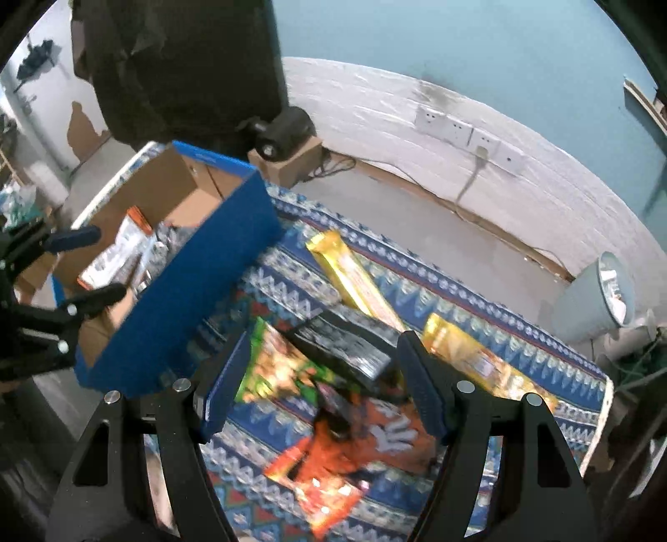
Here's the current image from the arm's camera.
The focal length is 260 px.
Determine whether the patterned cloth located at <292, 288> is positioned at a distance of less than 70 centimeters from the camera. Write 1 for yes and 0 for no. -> 1
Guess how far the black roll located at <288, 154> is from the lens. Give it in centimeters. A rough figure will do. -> About 81 centimeters.
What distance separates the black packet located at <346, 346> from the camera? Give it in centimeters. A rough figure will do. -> About 21 centimeters.
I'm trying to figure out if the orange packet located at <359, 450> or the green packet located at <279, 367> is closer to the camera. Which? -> The orange packet.
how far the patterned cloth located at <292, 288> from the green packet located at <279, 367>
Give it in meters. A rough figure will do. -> About 0.11 meters.
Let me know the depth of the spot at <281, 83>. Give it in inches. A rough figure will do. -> About 29 inches.
